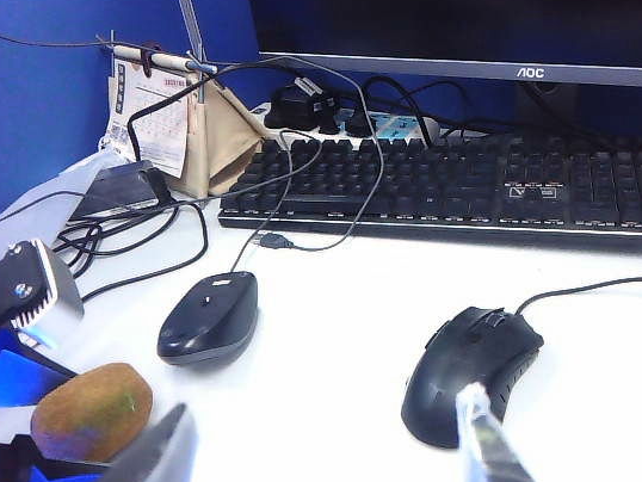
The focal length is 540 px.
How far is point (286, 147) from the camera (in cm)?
64.9
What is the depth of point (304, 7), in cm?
55.8
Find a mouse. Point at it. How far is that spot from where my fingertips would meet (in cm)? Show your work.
Where the fingertips would meet: pixel (327, 411), depth ≈ 9.6 cm
Mouse: pixel (486, 347), depth ≈ 36.1 cm
Forward = object depth - fingertip depth = 36.1 - 9.6 = 26.5 cm
Right of the fingertips ≈ 8.1 cm
Down from the fingertips ≈ 6.1 cm
Distance = sqrt(forward^2 + right^2 + down^2) = sqrt(26.5^2 + 8.1^2 + 6.1^2) = 28.4 cm
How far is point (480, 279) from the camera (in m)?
0.471
